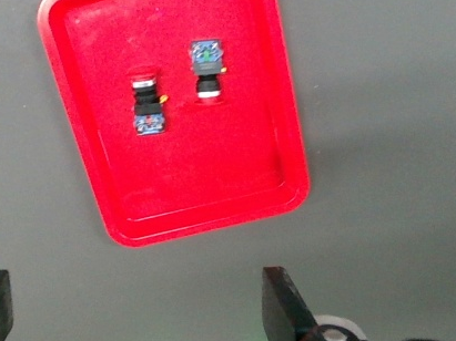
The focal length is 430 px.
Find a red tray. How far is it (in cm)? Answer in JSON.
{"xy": [226, 165], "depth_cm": 56.1}
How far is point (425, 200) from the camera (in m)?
0.577
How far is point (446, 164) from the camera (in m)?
0.562
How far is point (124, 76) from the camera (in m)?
0.529
